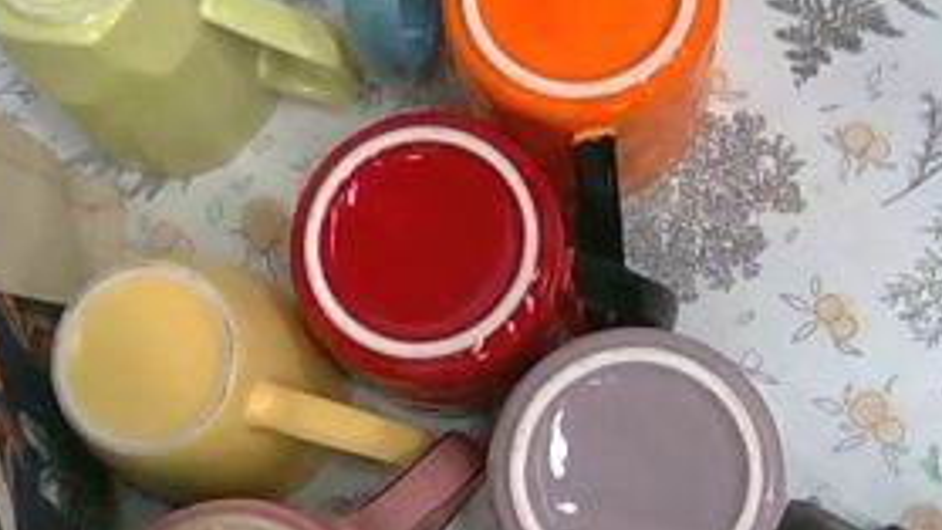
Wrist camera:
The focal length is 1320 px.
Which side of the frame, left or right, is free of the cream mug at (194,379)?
Right
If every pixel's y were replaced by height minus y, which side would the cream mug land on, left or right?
Left
